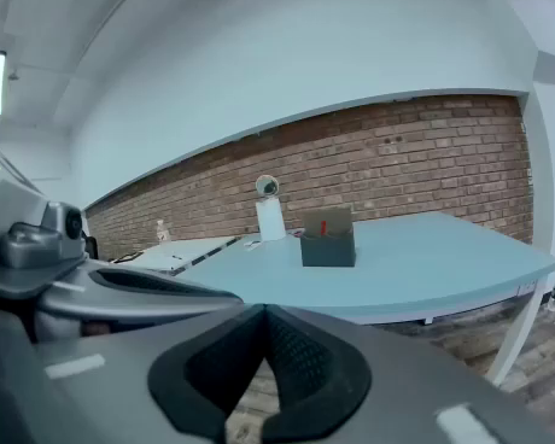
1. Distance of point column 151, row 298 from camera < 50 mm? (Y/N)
N
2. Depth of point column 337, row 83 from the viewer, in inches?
31.0 in
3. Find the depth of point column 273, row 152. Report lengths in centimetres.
108.9 cm
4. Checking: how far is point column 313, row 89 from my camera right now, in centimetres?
82.9 cm
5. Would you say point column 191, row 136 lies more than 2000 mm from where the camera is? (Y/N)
N
